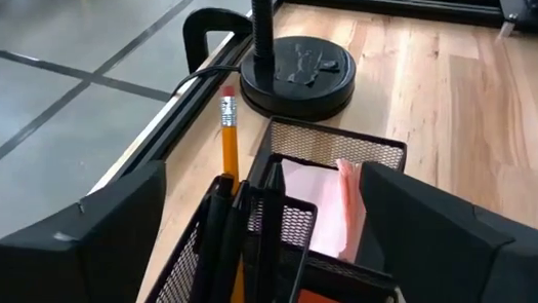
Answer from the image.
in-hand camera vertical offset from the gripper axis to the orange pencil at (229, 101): up by 1.2 cm
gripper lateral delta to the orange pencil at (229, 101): left by 1.6 cm
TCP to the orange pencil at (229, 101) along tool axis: 4.8 cm
